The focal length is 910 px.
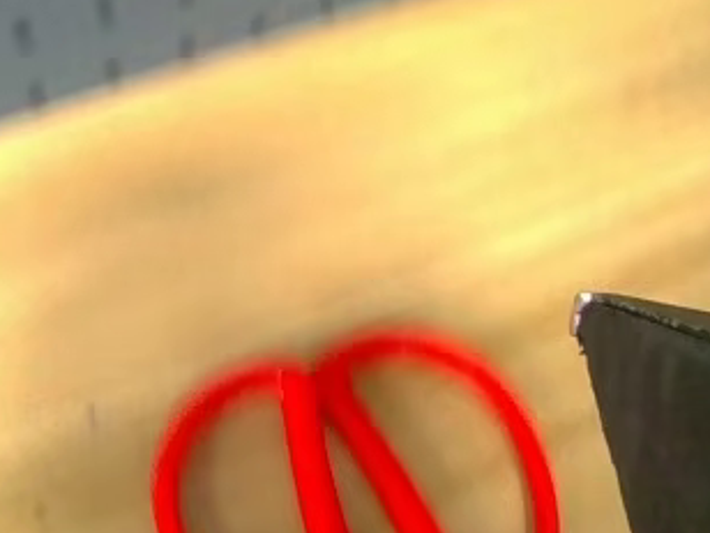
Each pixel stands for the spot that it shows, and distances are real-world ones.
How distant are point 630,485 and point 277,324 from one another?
142 mm

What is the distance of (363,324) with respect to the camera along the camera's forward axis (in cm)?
23.9

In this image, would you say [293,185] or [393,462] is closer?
[393,462]

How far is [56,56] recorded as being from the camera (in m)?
0.24

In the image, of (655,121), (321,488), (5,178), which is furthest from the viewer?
(655,121)

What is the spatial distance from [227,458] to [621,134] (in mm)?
155

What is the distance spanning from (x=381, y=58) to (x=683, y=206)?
99mm

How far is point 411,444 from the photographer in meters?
0.22

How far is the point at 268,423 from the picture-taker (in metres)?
0.22

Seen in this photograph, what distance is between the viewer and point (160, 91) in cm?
27.3

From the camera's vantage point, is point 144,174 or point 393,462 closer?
point 393,462

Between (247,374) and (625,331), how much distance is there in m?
0.13

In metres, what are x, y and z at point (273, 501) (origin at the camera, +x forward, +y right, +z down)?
(0.211, -0.019, 0.054)

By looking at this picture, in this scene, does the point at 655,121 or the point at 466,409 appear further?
the point at 655,121

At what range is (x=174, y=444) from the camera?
20.9cm

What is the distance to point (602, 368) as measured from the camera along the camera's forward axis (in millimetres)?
109

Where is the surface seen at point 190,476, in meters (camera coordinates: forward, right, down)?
(0.211, -0.039, 0.049)

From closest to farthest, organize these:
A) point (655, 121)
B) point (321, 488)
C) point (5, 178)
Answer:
1. point (321, 488)
2. point (5, 178)
3. point (655, 121)

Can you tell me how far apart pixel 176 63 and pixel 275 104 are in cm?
3.3

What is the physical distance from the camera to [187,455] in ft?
0.70

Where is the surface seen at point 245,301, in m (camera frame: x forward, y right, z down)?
(0.238, -0.029, 0.009)

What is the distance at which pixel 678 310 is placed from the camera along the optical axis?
102mm
